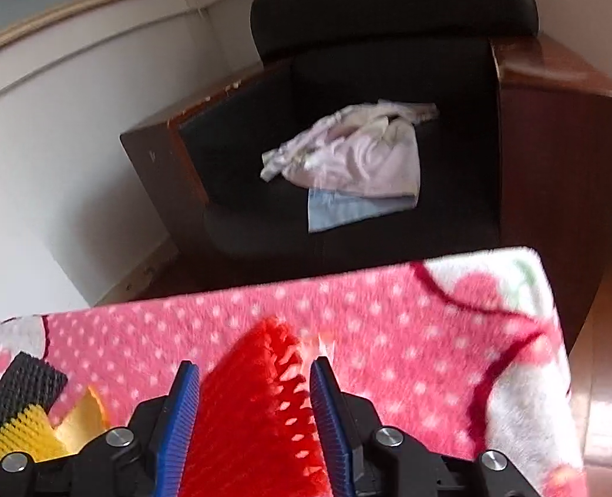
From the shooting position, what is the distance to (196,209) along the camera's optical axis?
2.416ft

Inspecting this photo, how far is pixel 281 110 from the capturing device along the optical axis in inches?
35.41

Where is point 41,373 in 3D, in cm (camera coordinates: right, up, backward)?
(-19.3, -9.1, -20.3)

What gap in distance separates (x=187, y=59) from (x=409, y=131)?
3.207ft

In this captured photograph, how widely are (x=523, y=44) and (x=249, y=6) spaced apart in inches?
39.62

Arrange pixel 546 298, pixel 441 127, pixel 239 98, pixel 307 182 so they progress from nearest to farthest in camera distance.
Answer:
pixel 546 298
pixel 307 182
pixel 441 127
pixel 239 98

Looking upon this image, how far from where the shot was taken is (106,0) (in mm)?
831

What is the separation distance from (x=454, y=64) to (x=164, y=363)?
860 millimetres

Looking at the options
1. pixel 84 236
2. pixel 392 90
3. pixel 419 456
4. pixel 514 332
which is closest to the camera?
pixel 419 456

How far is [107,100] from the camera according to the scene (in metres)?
0.97

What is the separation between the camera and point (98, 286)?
1046 millimetres

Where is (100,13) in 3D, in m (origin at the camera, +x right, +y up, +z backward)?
(-0.616, 0.781, -0.840)

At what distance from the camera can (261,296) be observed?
232 mm

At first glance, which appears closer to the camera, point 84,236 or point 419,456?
point 419,456

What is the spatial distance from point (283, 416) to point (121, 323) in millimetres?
191

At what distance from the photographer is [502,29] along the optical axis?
2.154ft

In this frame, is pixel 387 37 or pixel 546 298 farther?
pixel 387 37

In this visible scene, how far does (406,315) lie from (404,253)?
325mm

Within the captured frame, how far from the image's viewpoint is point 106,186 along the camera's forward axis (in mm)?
1029

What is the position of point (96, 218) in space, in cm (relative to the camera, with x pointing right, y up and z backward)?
(-66.2, 10.8, -101.6)

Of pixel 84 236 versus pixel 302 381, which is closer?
pixel 302 381

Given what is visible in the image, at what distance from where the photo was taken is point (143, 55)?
104.8 centimetres
